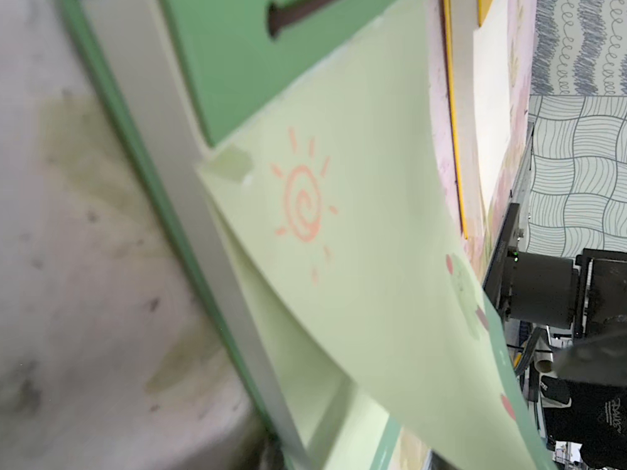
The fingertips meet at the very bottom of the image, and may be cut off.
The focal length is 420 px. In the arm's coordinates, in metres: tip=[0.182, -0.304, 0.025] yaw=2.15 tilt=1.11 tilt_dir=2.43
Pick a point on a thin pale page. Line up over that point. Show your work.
Thin pale page: pixel (321, 181)
Where the gripper would land: (327, 448)
Gap right in the image ≈ -0.007 m
Gap up in the image ≈ 0.059 m
Image right, in the arm's axes = (cos(yaw), sin(yaw)) = (cos(2.15), sin(2.15)) = (-0.547, 0.837)
Image up, in the arm's axes = (-sin(yaw), cos(yaw)) = (-0.837, -0.547)
Move = gap right × image right + gap up × image up = -0.007 × (-0.547, 0.837) + 0.059 × (-0.837, -0.547) = (-0.046, -0.038) m
Target = tip + move = (0.182, -0.304) + (-0.046, -0.038) = (0.136, -0.342) m
Distance to move = √((-0.046)² + (-0.038)²) = 0.060 m
Lined up already (within 0.02 m)? 0.060 ≥ 0.02, so no
